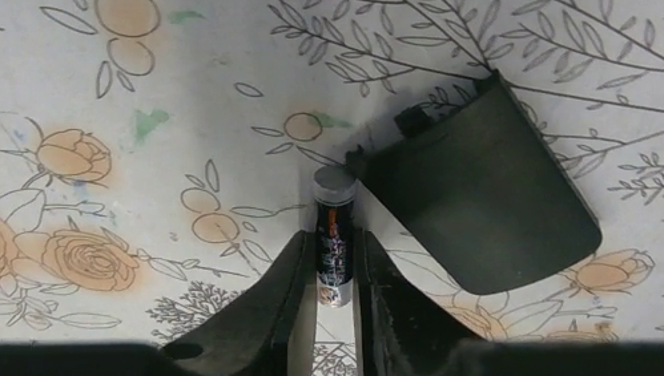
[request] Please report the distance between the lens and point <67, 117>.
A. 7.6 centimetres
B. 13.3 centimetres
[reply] B
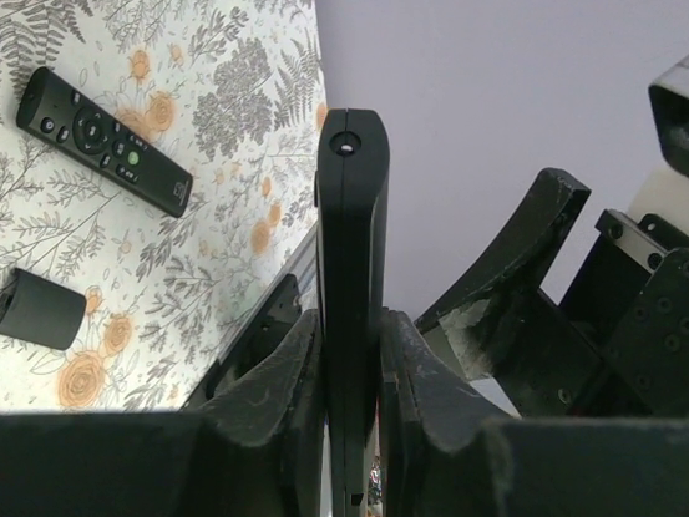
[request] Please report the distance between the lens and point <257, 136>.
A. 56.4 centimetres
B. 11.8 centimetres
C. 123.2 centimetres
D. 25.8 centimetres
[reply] A
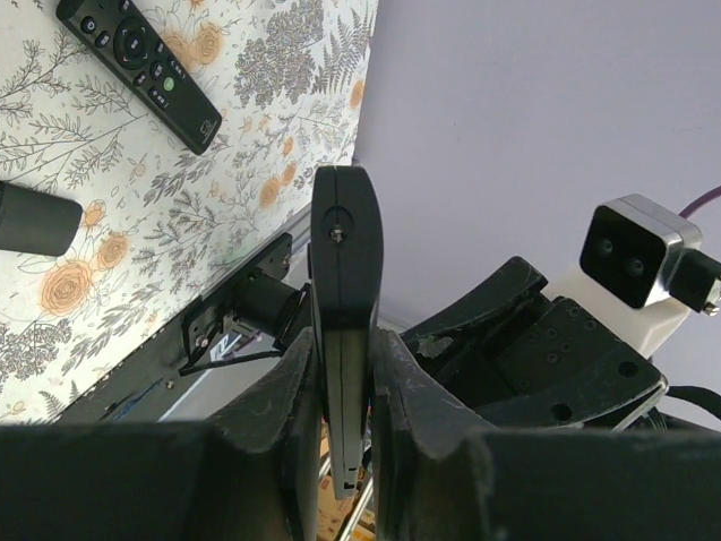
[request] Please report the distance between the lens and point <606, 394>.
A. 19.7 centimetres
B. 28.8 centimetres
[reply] A
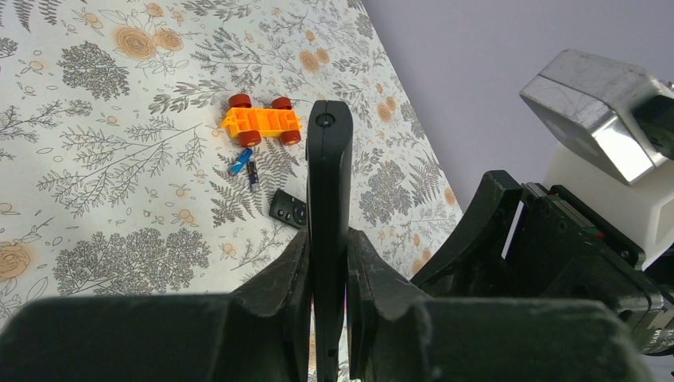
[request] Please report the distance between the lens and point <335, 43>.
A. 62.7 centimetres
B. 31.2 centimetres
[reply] A
